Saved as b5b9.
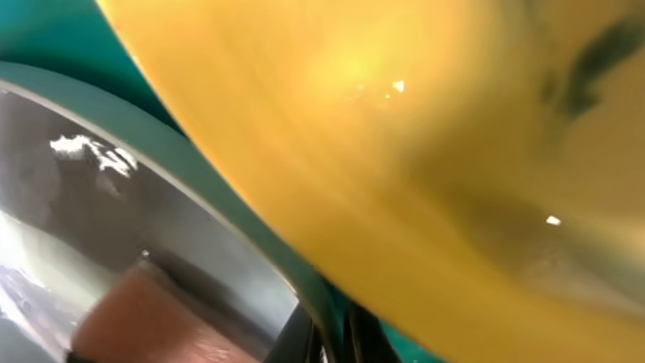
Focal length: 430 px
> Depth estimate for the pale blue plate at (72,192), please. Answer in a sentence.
Measured from the camera, the pale blue plate at (72,192) is 11.8 cm away.
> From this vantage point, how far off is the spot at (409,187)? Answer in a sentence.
In this image, the depth of the spot at (409,187) is roughly 8.6 cm.
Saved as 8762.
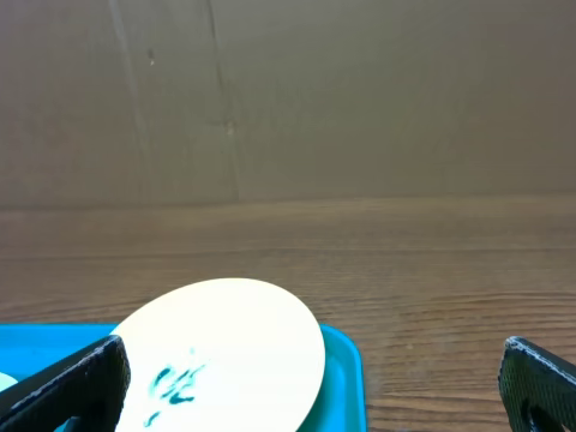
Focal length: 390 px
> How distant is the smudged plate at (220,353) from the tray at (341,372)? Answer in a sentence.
The direct distance between the tray at (341,372) and the smudged plate at (220,353) works out to 10.2 cm.
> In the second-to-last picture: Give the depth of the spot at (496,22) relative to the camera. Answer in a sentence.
The spot at (496,22) appears at a camera distance of 6.6 cm.
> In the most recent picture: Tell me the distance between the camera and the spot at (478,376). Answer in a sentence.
From the lens, the spot at (478,376) is about 29.5 cm away.
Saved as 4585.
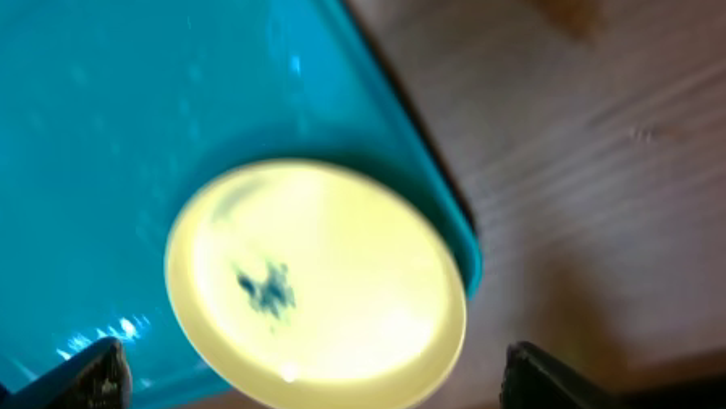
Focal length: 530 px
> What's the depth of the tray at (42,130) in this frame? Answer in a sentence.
From the lens, the tray at (42,130) is about 31.1 cm away.
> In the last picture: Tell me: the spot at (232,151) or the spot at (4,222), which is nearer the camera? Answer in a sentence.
The spot at (232,151) and the spot at (4,222) differ in depth, and the closer of them is the spot at (232,151).
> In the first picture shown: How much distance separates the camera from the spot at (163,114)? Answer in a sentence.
The distance from the camera to the spot at (163,114) is 9.8 cm.
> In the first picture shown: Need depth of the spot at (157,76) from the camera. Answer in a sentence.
Looking through the camera, the spot at (157,76) is about 8.9 cm away.
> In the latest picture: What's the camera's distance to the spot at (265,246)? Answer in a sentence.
The range from the camera to the spot at (265,246) is 32.8 cm.
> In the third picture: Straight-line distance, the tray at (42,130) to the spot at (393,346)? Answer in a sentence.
The 3D distance between the tray at (42,130) and the spot at (393,346) comes to 26.5 cm.
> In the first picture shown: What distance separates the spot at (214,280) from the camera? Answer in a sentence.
The spot at (214,280) sits 11.4 cm from the camera.
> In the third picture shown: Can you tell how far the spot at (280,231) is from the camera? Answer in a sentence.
The camera sees the spot at (280,231) at a depth of 32.1 cm.
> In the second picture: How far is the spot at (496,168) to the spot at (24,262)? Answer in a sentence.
The distance from the spot at (496,168) to the spot at (24,262) is 68.7 cm.
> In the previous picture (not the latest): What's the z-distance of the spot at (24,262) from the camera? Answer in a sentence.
The spot at (24,262) lies at roughly 54.2 cm from the camera.
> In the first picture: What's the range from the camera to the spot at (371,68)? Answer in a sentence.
In camera coordinates, the spot at (371,68) has a depth of 7.6 cm.
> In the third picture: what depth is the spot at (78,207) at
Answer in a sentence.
The distance from the camera to the spot at (78,207) is 33.9 cm.
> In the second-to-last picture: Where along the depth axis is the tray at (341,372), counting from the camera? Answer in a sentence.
The tray at (341,372) has a depth from the camera of 30.7 cm.
